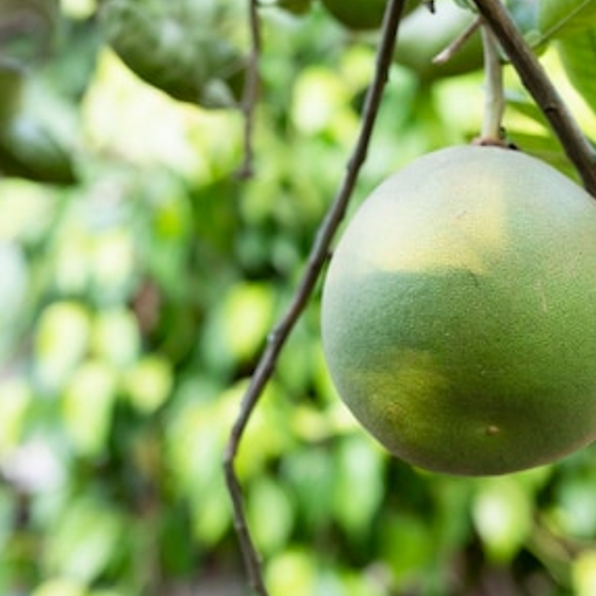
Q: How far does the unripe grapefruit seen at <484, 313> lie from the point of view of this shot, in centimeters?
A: The camera is 61.1 cm from the unripe grapefruit seen at <484, 313>.
